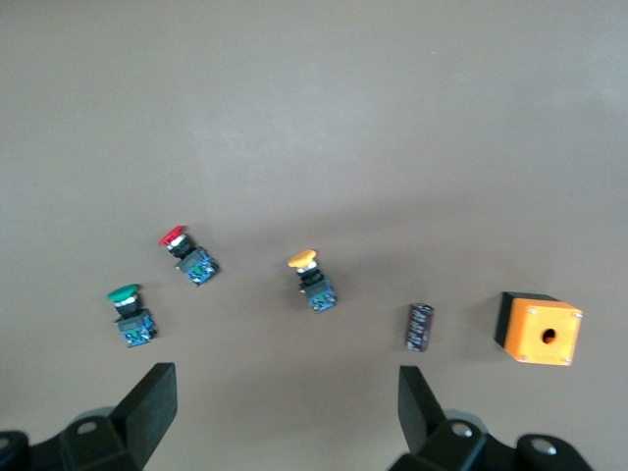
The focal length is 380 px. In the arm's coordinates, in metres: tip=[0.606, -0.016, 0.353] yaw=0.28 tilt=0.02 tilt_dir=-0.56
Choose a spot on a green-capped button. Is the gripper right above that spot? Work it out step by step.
Green-capped button: at (123, 293)
Spot straight below the gripper: (302, 246)
Error right in the image: about -0.240 m
Error up in the image: about -0.056 m
Image right, in the arm's axes = (cos(yaw), sin(yaw)) = (cos(0.28), sin(0.28)) = (0.961, 0.276)
Image up, in the arm's axes = (-sin(yaw), cos(yaw)) = (-0.276, 0.961)
Move = error right * image right + error up * image up = -0.240 * (0.961, 0.276) + (-0.056) * (-0.276, 0.961) = (-0.215, -0.120) m
Target = tip + move = (0.606, -0.016) + (-0.215, -0.120) = (0.391, -0.136) m
Distance to move = sqrt((-0.215)^2 + (-0.120)^2) = 0.246 m
Lined up (within 0.02 m)? 0.246 >= 0.02, so no
